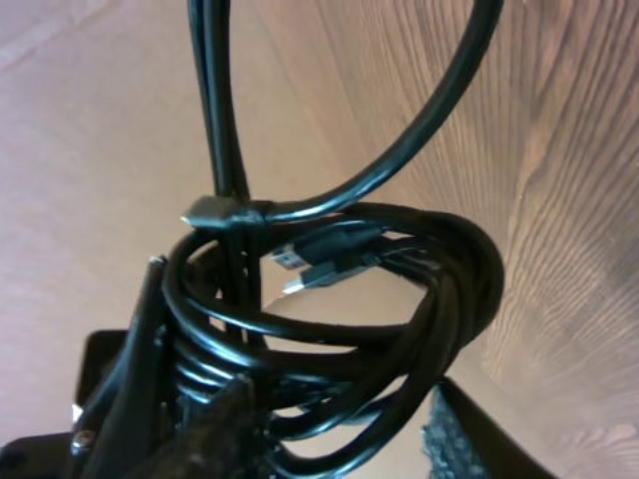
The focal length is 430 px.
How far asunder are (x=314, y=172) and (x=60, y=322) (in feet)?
1.482

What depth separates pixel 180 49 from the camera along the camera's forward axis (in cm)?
47.9

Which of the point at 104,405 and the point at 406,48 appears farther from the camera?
the point at 406,48

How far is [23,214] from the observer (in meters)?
0.521

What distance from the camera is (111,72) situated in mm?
460

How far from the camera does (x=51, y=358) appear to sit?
2.361 ft

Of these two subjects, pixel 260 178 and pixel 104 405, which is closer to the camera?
pixel 104 405

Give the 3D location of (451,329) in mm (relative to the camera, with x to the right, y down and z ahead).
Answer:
(34, 23, 107)

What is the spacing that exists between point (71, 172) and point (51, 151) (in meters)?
0.035

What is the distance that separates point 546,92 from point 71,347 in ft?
2.543

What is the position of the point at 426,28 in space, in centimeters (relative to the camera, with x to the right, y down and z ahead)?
(6.1, -11.9, 23.8)

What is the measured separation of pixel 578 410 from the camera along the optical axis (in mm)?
472

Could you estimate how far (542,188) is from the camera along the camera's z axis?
24.4 cm

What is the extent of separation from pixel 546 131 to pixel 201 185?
507 mm

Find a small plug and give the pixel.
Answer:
[322,256]

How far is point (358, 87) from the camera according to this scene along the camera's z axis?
1.254 ft

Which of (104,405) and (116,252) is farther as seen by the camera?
(116,252)

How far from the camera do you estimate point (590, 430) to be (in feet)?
1.586
